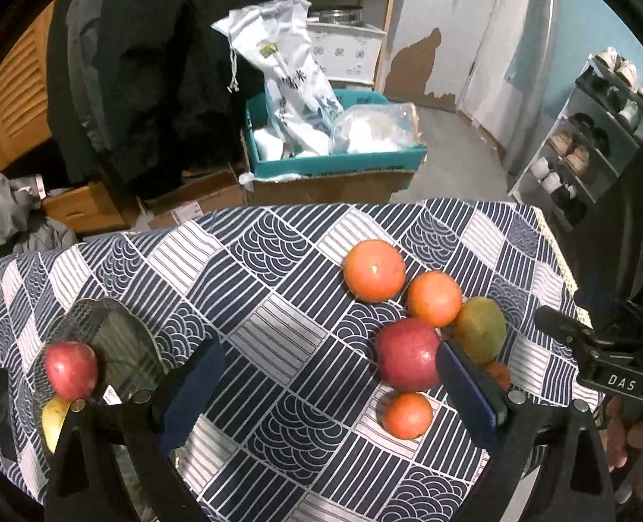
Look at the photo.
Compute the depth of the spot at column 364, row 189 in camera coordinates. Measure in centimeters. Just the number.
53.3

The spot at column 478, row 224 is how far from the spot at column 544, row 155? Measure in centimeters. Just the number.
94.7

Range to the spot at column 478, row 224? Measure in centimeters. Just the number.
35.3

